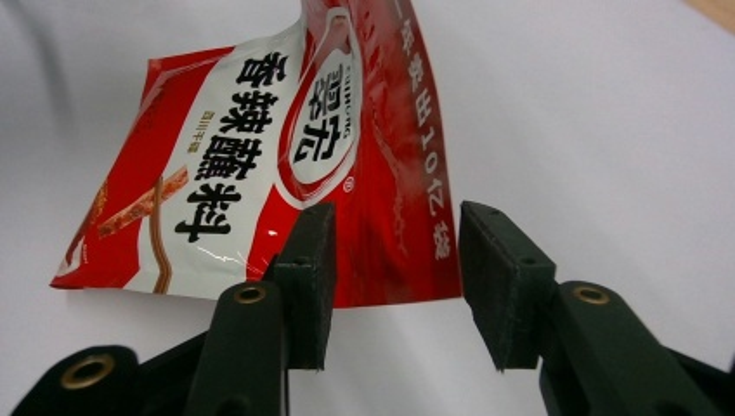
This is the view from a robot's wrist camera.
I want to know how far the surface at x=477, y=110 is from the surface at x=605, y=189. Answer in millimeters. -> 89 mm.
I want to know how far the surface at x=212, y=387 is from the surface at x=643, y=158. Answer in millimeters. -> 263 mm.
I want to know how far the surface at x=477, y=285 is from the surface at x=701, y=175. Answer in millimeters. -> 218 mm.
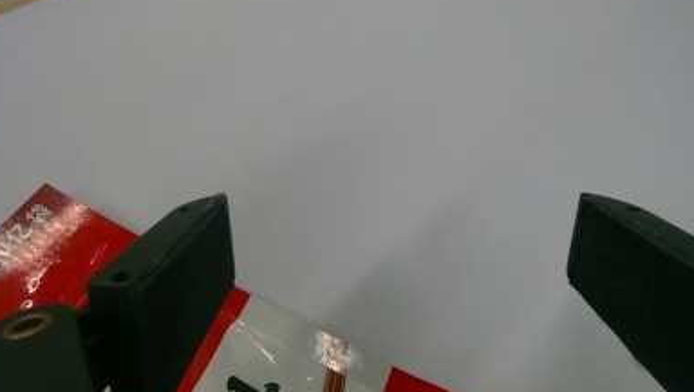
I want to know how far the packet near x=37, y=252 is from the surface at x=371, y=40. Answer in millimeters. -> 194 mm.
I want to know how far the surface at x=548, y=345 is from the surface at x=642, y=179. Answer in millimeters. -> 88 mm.
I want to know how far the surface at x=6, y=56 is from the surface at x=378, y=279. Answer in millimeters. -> 286 mm.
